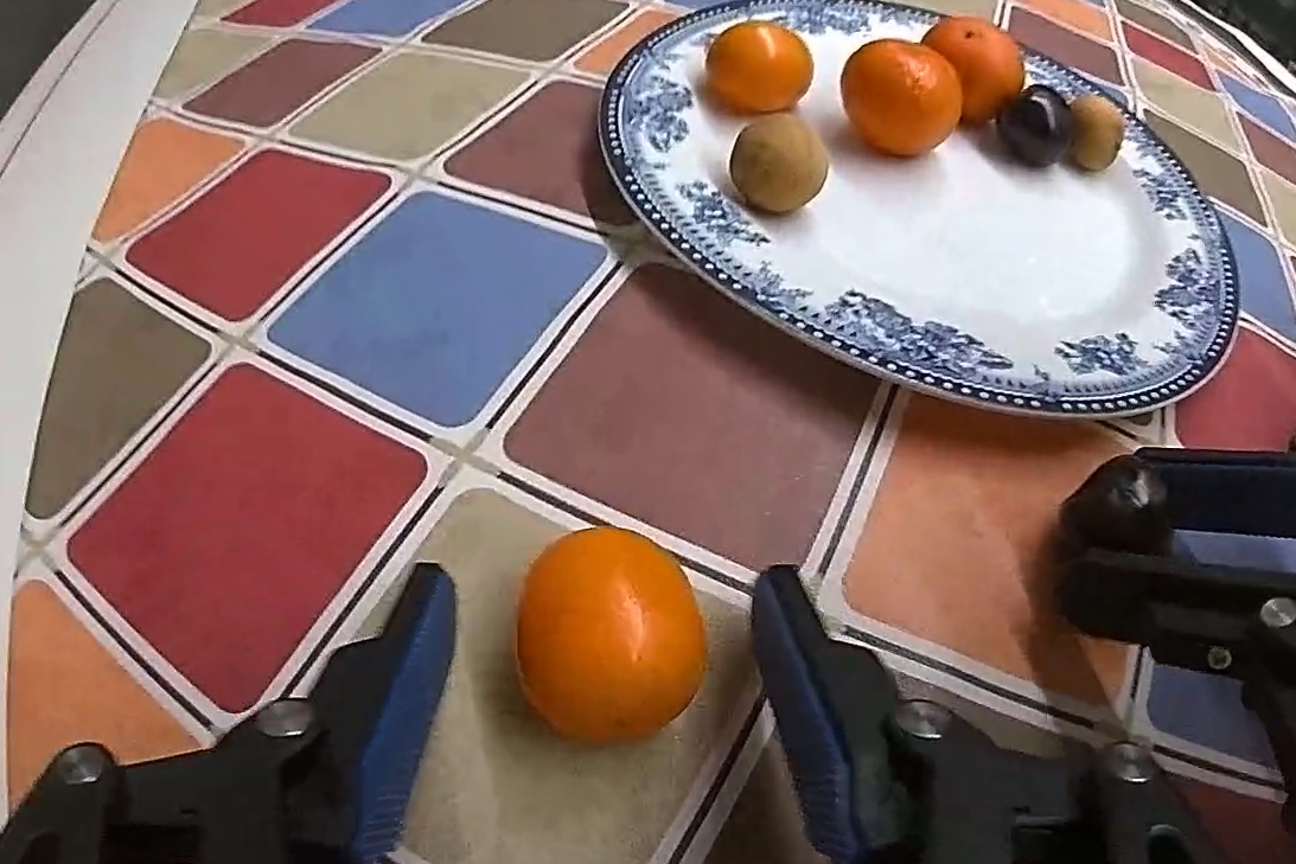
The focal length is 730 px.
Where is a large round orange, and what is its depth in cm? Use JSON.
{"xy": [613, 653], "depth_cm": 10.1}
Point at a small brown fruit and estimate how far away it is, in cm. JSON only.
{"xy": [778, 160], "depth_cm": 17.9}
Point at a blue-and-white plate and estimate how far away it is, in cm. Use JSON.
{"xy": [963, 273], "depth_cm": 17.9}
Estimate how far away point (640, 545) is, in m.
0.11
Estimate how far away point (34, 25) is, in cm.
47.7
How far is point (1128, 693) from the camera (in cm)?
11.2
